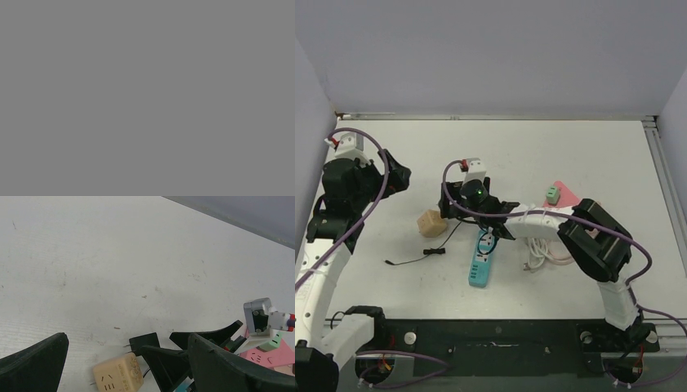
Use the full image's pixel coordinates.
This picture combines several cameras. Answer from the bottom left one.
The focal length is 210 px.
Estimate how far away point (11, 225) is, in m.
0.363
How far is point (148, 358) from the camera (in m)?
0.312
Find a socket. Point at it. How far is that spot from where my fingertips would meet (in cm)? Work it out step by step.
Where the fingertips would meet: at (126, 337), depth ≈ 14.9 cm
Socket: at (118, 377), depth ≈ 30.6 cm
Forward = object depth - fingertip depth = 30.6 - 14.9 = 15.7 cm
Right of the fingertips ≈ -1.8 cm
Down from the fingertips ≈ 7.7 cm
Straight-line distance = √(forward² + right² + down²) = √(15.7² + (-1.8)² + 7.7²) = 17.6 cm
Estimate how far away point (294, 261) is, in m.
0.724
